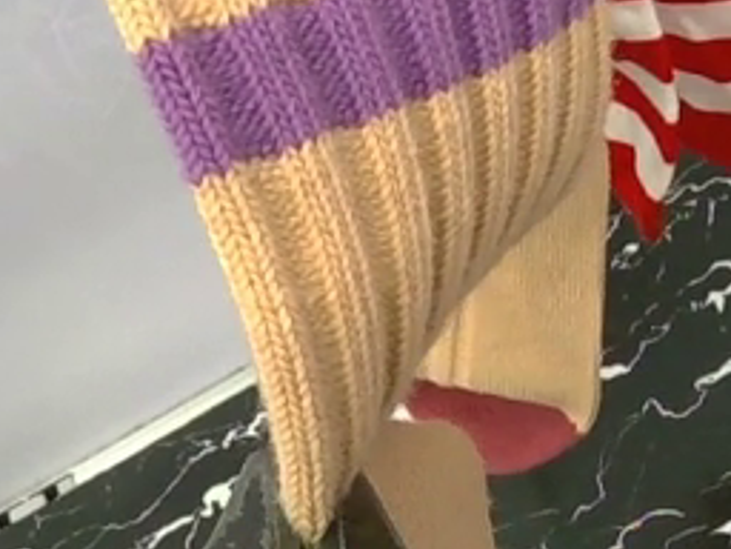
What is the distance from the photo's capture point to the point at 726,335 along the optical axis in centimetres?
51.5

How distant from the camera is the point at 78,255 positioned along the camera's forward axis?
0.58m

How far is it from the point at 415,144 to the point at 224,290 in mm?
523

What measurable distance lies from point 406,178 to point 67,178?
474 mm

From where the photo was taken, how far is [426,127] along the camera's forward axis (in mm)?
107

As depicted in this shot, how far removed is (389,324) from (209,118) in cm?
3.0

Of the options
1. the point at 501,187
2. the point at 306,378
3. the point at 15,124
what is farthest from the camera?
the point at 15,124

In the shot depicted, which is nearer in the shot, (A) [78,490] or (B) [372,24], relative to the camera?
(B) [372,24]

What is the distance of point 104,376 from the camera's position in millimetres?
619

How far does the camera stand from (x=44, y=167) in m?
0.55

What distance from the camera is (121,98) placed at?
1.784 feet

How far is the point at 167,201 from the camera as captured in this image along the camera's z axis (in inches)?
22.85

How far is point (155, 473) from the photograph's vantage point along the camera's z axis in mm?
558

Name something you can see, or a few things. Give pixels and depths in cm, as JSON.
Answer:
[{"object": "purple-striped sock", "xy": [344, 15], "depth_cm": 9.7}]

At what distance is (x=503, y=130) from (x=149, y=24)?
0.04m

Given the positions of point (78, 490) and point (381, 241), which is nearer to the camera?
point (381, 241)

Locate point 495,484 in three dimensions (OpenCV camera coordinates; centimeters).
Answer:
(5.7, 9.3, 49.2)

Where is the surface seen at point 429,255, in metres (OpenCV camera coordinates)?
(0.006, -0.002, 0.111)
